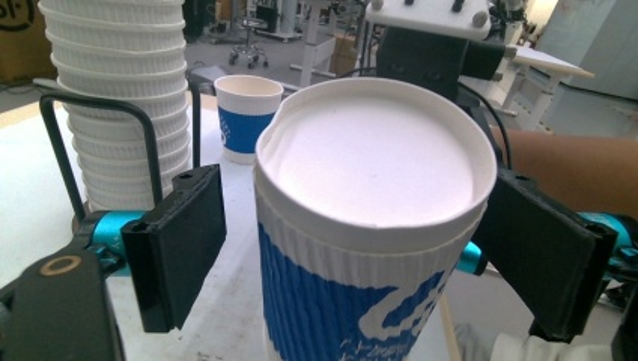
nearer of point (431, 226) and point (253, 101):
Point (431, 226)
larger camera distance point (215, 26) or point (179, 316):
Point (215, 26)
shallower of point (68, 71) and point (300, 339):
Point (300, 339)
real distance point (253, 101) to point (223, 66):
287 centimeters
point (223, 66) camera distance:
296 centimeters
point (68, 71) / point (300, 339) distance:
21 centimeters
